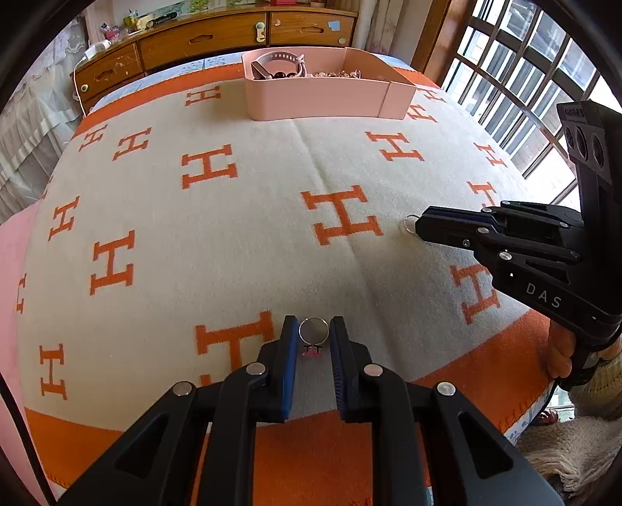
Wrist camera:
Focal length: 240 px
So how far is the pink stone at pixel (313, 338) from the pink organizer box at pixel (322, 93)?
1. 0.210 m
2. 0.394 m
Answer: 1
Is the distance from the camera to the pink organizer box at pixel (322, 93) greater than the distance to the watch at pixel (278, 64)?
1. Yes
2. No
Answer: 2
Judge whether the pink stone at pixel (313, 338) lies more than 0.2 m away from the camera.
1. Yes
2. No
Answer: 2
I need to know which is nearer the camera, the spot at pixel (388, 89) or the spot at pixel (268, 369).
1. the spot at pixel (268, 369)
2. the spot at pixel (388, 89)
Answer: 1
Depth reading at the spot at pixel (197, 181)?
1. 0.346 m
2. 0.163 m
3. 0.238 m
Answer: 2
